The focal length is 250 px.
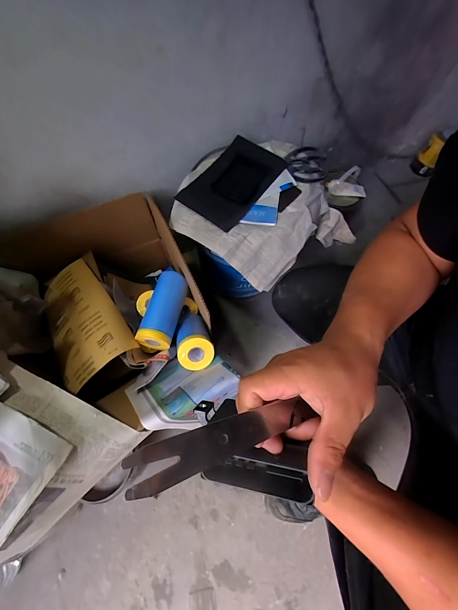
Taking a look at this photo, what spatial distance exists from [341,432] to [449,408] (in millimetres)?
184

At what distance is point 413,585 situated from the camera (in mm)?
207

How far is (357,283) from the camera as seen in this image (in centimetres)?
27.7

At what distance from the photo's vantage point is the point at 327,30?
0.43 meters

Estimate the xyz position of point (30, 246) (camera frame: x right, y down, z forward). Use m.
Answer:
(-0.454, -0.134, 0.565)

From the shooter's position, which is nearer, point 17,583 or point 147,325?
point 147,325

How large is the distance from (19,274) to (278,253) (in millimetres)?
588

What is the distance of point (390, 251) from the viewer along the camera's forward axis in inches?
11.20

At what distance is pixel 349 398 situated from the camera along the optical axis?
178 millimetres

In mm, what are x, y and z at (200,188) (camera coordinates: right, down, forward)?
(-60, -243, 515)

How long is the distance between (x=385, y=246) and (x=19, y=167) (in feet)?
2.00

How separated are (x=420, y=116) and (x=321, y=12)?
0.82 meters

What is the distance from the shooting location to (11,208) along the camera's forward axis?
0.49 m

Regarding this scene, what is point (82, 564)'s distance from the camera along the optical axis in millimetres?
575

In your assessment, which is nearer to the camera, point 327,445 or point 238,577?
point 327,445

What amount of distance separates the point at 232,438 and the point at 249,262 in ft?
1.26

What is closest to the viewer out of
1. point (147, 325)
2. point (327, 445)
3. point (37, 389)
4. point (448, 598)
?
point (327, 445)

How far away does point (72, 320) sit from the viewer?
0.52m

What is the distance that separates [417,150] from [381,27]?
0.77 meters

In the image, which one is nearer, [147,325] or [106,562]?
[147,325]

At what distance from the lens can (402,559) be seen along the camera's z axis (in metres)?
0.21

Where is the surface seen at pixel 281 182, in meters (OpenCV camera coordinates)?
(0.114, -0.266, 0.534)

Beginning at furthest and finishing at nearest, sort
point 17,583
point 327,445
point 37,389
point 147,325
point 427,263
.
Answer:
point 17,583
point 147,325
point 37,389
point 427,263
point 327,445
